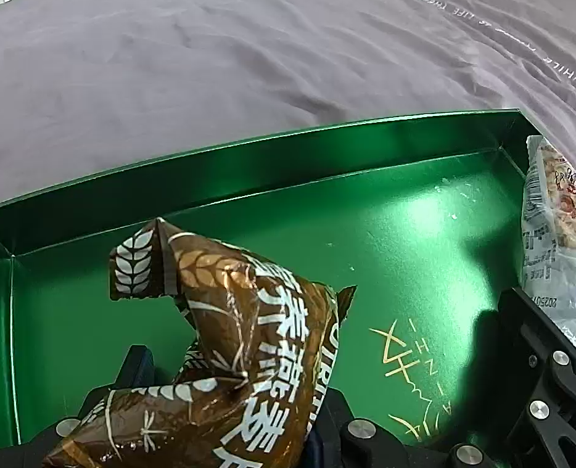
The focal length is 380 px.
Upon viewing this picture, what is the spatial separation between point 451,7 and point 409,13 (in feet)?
0.507

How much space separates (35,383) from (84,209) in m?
0.074

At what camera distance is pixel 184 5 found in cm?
36.3

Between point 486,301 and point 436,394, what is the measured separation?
5.4cm

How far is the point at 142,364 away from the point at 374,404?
0.079 m

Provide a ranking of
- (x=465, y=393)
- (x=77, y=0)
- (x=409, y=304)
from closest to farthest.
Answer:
(x=465, y=393), (x=409, y=304), (x=77, y=0)

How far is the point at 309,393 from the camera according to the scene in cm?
7.1

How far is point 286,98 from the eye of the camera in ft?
0.721

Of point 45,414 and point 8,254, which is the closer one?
point 45,414

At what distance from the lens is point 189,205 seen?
161 millimetres

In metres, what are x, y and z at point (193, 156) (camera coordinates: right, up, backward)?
(-0.037, 0.031, -0.146)

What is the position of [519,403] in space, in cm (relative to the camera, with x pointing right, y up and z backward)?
(10.0, -6.5, -12.4)

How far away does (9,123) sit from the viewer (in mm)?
190

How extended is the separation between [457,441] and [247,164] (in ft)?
0.455

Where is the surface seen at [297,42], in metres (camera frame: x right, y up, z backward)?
(0.014, 0.157, -0.283)

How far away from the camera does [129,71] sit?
237 mm

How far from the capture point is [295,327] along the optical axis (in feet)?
0.224

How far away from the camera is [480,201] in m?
0.191

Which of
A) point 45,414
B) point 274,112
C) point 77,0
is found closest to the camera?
point 45,414

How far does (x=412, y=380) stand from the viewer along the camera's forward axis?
0.417 feet

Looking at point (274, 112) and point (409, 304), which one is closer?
point (409, 304)

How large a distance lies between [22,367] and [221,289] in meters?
0.104

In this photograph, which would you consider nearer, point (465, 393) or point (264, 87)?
point (465, 393)
